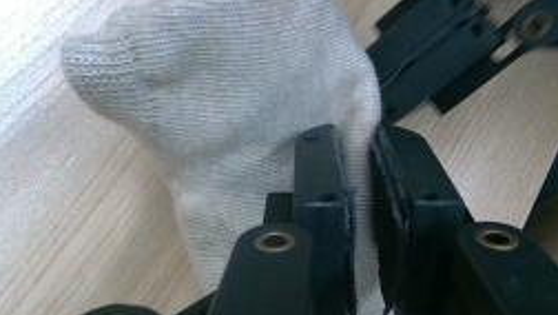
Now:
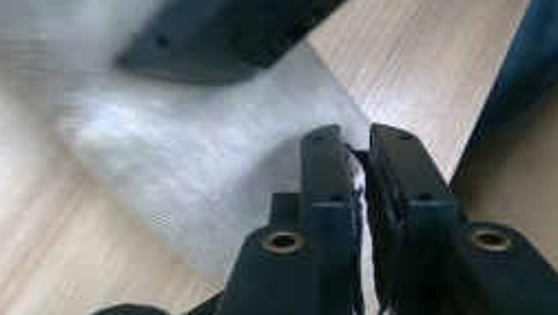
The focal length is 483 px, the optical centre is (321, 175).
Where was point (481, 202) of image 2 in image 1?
hidden
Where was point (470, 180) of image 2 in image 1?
hidden
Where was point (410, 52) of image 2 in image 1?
[490, 132]
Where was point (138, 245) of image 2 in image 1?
out of view
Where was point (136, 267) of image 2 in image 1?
out of view
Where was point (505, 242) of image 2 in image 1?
on the gripper
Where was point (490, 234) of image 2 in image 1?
on the gripper
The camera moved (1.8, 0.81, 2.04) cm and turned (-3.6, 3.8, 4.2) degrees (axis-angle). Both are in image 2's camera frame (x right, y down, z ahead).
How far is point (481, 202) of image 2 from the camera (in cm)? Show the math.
Same point in image 1: hidden, so can't triangulate
Depth: about 18.8 cm
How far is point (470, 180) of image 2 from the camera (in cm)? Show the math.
Same point in image 1: hidden, so can't triangulate
Depth: about 19.7 cm
